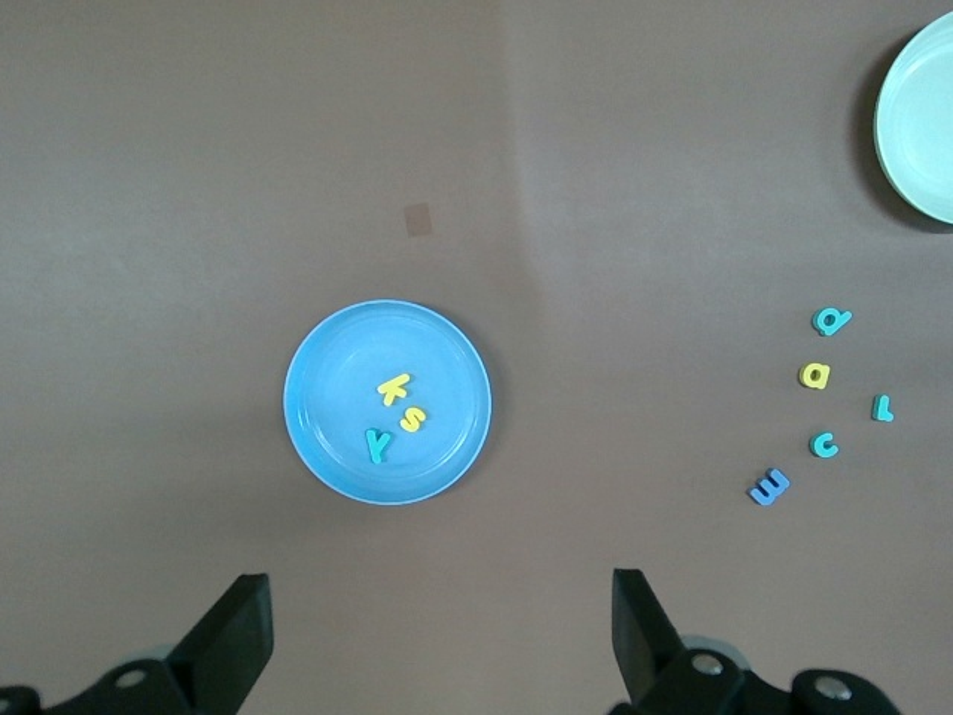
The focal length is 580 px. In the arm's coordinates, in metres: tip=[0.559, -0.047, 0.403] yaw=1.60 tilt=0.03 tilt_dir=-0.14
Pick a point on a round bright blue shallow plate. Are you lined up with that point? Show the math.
Round bright blue shallow plate: pixel (375, 341)
Spot straight below the gripper: (472, 381)
Error right in the picture ≈ -0.093 m
Error up in the picture ≈ 0.040 m
Picture right, in the arm's axes = (cos(yaw), sin(yaw)) = (cos(1.60), sin(1.60)) = (-0.029, 1.000)
Picture up, in the arm's axes = (-sin(yaw), cos(yaw)) = (-1.000, -0.029)
Move = error right · picture right + error up · picture up = -0.093 · (-0.029, 1.000) + 0.040 · (-1.000, -0.029) = (-0.037, -0.094) m
Target = tip + move = (0.559, -0.047) + (-0.037, -0.094) = (0.522, -0.141) m
Distance to move = √((-0.037)² + (-0.094)²) = 0.101 m
Lined up (within 0.02 m)? 0.101 ≥ 0.02, so no
